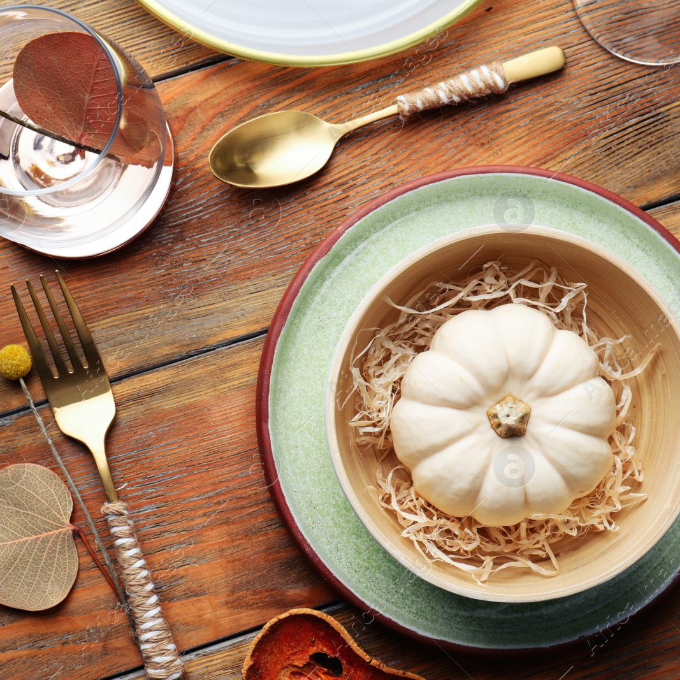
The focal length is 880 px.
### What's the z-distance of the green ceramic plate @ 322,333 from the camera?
18.3 inches

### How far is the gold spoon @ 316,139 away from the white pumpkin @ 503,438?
8.0 inches

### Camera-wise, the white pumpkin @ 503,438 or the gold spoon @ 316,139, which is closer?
the white pumpkin

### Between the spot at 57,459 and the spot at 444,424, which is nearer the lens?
the spot at 444,424

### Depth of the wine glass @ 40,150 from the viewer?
19.6 inches

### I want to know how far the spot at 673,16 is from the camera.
20.2 inches

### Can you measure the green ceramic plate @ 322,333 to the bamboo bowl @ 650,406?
6.7 inches

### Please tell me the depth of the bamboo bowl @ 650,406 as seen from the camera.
17.3 inches

